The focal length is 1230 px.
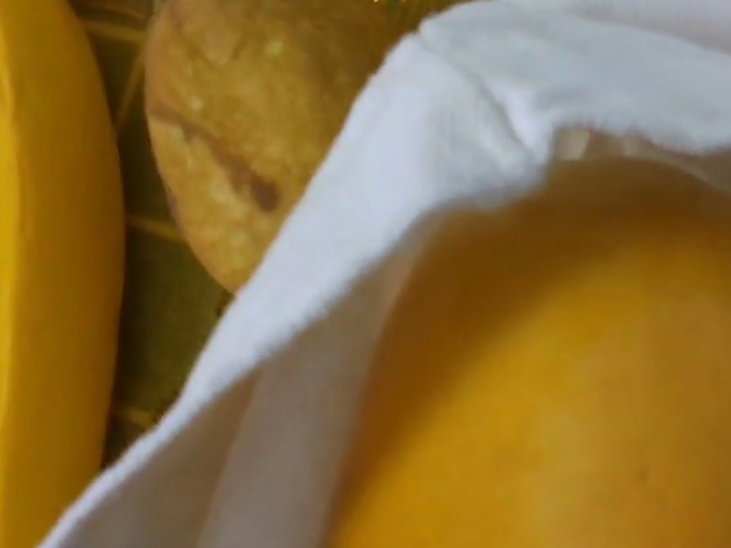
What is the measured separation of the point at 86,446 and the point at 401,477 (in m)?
0.15

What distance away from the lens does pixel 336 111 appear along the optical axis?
20.9 centimetres

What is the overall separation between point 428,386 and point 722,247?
31 mm

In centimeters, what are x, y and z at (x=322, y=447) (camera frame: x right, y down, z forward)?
(-0.4, 1.8, 13.1)

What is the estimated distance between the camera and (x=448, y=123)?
10.7 centimetres

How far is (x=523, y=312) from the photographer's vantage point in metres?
0.11

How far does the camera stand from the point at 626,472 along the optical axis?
99mm

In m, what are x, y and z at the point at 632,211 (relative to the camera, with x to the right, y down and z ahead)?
(0.025, -0.006, 0.117)

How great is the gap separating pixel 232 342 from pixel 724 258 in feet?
0.15

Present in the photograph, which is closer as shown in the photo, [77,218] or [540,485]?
[540,485]

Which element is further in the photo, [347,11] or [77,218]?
[77,218]

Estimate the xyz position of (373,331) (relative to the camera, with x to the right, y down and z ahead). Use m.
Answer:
(0.001, 0.006, 0.125)

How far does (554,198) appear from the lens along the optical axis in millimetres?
119

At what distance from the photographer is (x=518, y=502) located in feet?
0.33

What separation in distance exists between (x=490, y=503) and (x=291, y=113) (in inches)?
4.67

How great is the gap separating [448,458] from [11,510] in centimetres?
15.9

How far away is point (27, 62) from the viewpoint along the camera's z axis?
26.0 cm

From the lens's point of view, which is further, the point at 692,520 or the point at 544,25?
the point at 544,25

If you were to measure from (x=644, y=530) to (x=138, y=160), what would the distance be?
20.2 cm

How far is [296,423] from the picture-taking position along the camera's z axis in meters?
0.13

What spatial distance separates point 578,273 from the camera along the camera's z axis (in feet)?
0.37

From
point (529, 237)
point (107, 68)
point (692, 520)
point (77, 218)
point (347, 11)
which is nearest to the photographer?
point (692, 520)

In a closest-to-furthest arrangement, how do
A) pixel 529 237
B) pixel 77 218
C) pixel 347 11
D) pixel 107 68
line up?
1. pixel 529 237
2. pixel 347 11
3. pixel 77 218
4. pixel 107 68
